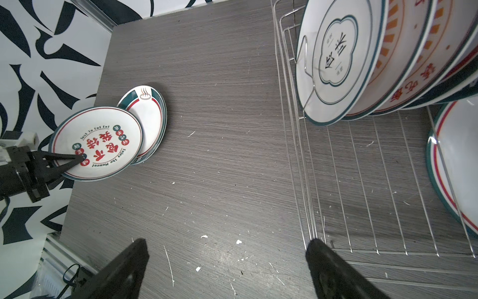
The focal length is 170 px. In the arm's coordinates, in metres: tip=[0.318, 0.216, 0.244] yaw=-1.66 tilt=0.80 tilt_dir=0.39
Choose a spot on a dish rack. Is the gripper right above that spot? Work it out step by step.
Dish rack: pixel (392, 231)
Where the gripper would land: (281, 208)
Error right in the picture: about 0.151 m
Error up in the picture: about -0.024 m
Picture right, in the arm's axes = (cos(yaw), sin(yaw)) = (cos(-1.66), sin(-1.66)) = (-0.089, -0.996)
Picture up, in the arm's axes = (-sin(yaw), cos(yaw)) = (0.996, -0.089)
Move = error right * picture right + error up * picture up = 0.151 * (-0.089, -0.996) + (-0.024) * (0.996, -0.089) = (-0.037, -0.148) m
New position = tip + move = (0.318, 0.216) + (-0.037, -0.148) = (0.281, 0.068) m
Length of the move = sqrt((-0.037)^2 + (-0.148)^2) = 0.153 m
Lined up (within 0.02 m)? 0.153 >= 0.02, so no
